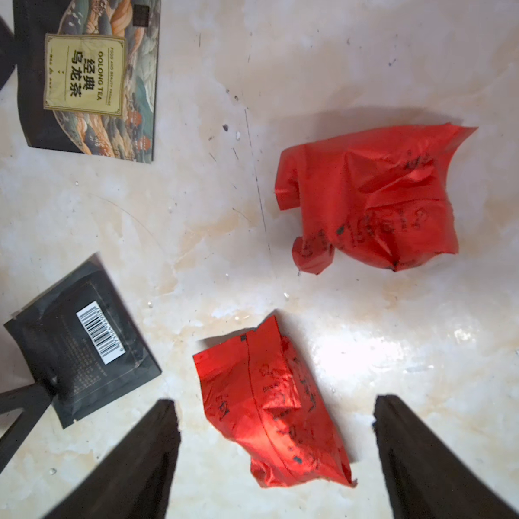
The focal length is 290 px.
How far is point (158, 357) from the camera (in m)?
0.184
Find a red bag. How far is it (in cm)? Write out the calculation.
Location: (261, 397)
Edge pixels: (234, 440), (320, 397)
Size in the image = √((320 − 234)² + (440 − 397)²) = 96 px
Physical size ≈ 4.9 cm
Depth = focal length × physical size / size in the image = 290 × 4.9 / 96 = 14.8 cm
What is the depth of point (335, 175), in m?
0.103
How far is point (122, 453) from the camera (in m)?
0.071
